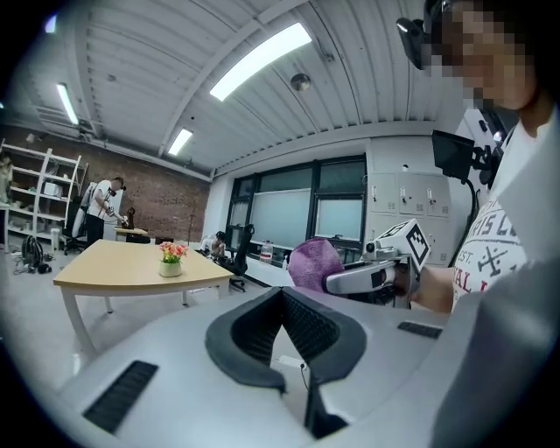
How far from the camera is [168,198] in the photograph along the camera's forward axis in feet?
11.286

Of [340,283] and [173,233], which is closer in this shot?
[340,283]

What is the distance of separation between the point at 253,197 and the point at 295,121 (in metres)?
2.161

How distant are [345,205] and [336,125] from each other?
142.4cm

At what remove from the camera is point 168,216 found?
347.6 centimetres

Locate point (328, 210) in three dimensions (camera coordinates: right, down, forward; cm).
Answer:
(89.7, -24.8, 238.9)

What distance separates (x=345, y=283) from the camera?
0.147 meters

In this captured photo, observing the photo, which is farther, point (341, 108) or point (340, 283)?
point (341, 108)

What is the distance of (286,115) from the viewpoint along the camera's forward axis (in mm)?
1862

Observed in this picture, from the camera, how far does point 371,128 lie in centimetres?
161.2

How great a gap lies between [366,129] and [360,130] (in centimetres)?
10.2

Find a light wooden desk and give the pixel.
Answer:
(114,267)

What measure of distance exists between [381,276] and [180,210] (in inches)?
198.89

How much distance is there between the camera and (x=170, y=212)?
3.514 metres

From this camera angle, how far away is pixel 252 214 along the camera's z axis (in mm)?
3497

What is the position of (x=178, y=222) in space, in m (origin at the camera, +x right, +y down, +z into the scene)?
(-3.372, -0.032, 3.768)

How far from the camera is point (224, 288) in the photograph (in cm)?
86.0
